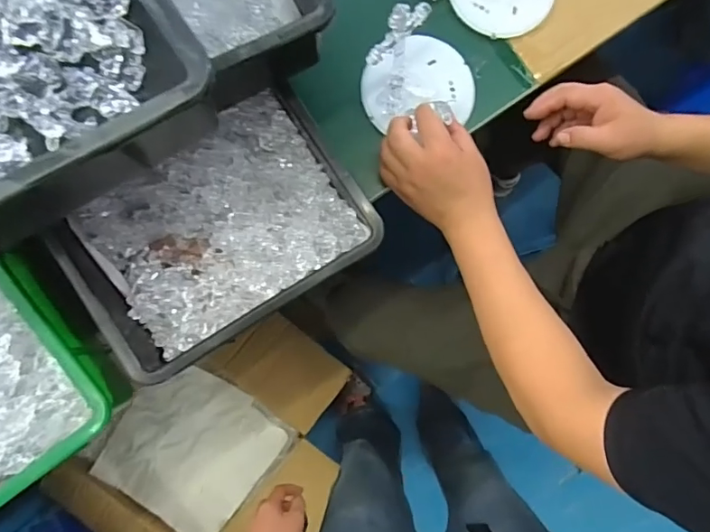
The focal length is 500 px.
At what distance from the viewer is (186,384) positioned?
106.2 centimetres

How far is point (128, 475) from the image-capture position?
1109mm

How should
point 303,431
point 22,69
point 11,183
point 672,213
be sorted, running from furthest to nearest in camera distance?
point 303,431
point 672,213
point 22,69
point 11,183

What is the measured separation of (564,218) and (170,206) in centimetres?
57.2

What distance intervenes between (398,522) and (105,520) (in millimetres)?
788

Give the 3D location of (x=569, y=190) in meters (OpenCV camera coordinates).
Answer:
(0.347, -0.122, 0.776)

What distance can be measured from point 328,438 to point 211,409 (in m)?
0.327

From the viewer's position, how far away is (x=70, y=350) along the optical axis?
0.505 meters

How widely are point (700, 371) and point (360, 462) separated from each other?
1.823ft

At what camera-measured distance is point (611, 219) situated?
28.17 inches

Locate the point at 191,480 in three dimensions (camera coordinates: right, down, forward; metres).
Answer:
(-0.327, 0.439, 1.068)

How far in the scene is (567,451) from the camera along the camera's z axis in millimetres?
444

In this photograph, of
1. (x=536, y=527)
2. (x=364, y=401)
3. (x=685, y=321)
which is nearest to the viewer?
(x=685, y=321)

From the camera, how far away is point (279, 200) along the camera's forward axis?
583 millimetres

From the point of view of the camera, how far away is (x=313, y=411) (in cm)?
107.9

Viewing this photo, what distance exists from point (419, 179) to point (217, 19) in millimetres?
250

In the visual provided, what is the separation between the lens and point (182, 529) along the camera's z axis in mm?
1077

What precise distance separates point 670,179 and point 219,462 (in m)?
0.980

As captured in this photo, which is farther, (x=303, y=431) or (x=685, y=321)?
(x=303, y=431)

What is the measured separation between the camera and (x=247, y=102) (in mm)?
556

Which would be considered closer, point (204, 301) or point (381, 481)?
point (204, 301)

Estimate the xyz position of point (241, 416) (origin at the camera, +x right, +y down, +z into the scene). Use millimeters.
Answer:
(-226, 310, 1062)
